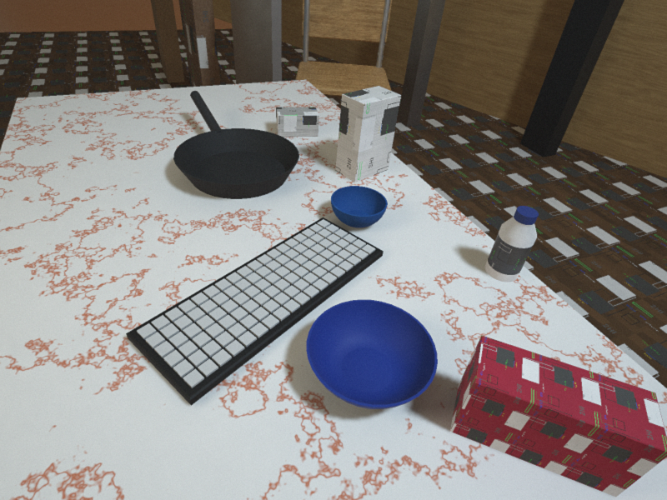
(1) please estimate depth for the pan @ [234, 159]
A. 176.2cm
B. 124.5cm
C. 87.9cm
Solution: C. 87.9cm
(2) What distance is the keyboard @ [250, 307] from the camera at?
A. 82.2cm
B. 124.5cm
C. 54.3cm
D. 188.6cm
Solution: C. 54.3cm
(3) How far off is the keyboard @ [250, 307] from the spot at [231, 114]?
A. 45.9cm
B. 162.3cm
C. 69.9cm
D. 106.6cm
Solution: C. 69.9cm
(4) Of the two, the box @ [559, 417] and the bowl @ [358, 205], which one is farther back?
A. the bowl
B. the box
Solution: A. the bowl
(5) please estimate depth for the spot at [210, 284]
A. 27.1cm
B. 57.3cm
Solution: B. 57.3cm
